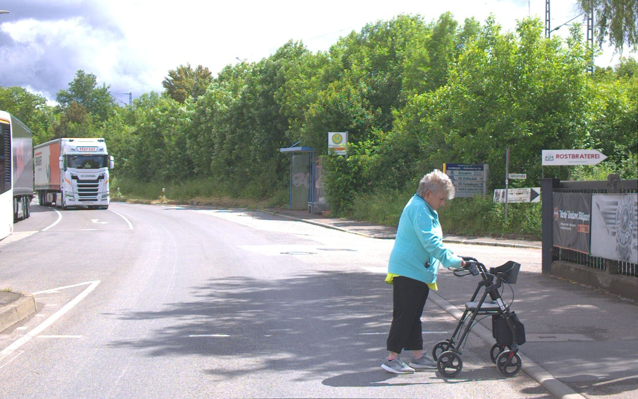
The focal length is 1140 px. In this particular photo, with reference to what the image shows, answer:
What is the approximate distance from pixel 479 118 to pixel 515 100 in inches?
111

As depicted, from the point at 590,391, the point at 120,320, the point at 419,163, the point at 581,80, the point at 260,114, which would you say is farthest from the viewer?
the point at 260,114

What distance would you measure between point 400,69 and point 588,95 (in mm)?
14444

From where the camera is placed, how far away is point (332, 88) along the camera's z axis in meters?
50.7

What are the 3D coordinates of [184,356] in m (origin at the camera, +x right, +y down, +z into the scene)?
(-1.12, 1.36, 9.66)

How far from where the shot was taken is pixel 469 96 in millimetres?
36177

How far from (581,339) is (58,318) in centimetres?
554

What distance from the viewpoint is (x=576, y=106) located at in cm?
3564

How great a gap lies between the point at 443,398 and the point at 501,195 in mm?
28094

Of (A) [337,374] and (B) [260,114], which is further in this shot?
(B) [260,114]

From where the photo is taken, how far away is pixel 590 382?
8280 mm

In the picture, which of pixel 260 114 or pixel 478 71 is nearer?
pixel 478 71

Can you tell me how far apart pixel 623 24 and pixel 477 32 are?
2049cm

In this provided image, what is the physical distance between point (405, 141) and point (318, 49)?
21.1 meters

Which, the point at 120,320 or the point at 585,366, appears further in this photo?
the point at 120,320

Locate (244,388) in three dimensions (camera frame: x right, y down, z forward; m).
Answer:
(-0.53, 1.40, 8.34)

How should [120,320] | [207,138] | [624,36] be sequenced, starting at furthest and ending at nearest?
[207,138] > [624,36] > [120,320]

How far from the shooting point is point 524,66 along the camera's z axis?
35.1 meters

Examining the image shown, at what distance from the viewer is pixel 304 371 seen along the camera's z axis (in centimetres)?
902

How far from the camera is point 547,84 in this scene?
34.9 m

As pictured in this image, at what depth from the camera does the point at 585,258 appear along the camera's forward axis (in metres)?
16.0

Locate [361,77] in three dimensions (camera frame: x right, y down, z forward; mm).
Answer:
(1873, -4963, 48197)

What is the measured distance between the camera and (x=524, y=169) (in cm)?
3582
